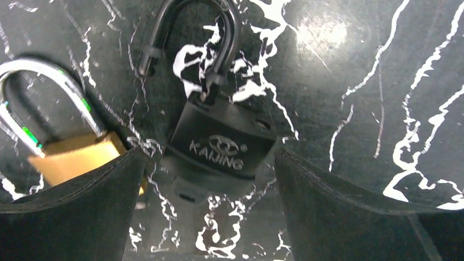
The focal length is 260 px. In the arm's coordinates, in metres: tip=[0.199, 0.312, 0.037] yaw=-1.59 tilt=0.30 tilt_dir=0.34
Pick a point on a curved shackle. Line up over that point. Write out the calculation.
Curved shackle: pixel (22, 64)
Spot straight below the gripper: (197, 151)
Gap right in the picture ≈ -0.097 m
Gap up in the picture ≈ 0.044 m
Picture right, in the arm's axes = (cos(yaw), sin(yaw)) = (cos(-1.59), sin(-1.59)) = (-0.019, -1.000)
Picture up, in the arm's axes = (-sin(yaw), cos(yaw)) = (1.000, -0.019)
Move = gap right · picture right + gap up · picture up = -0.097 · (-0.019, -1.000) + 0.044 · (1.000, -0.019) = (0.046, 0.096) m
New position = tip + move = (0.199, 0.312) + (0.046, 0.096) = (0.245, 0.408) m
Distance to move = √(0.046² + 0.096²) = 0.106 m
Already lined up (within 0.02 m)? 0.106 ≥ 0.02, so no
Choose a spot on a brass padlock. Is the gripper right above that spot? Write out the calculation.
Brass padlock: pixel (64, 159)
Spot straight below the gripper: (197, 151)
Gap right in the picture ≈ -0.088 m
Gap up in the picture ≈ -0.016 m
Picture right, in the arm's axes = (cos(yaw), sin(yaw)) = (cos(-1.59), sin(-1.59)) = (-0.019, -1.000)
Picture up, in the arm's axes = (-sin(yaw), cos(yaw)) = (1.000, -0.019)
Move = gap right · picture right + gap up · picture up = -0.088 · (-0.019, -1.000) + (-0.016) · (1.000, -0.019) = (-0.014, 0.088) m
New position = tip + move = (0.199, 0.312) + (-0.014, 0.088) = (0.185, 0.400) m
Distance to move = √((-0.014)² + 0.088²) = 0.089 m
Lined up (within 0.02 m)? 0.089 ≥ 0.02, so no
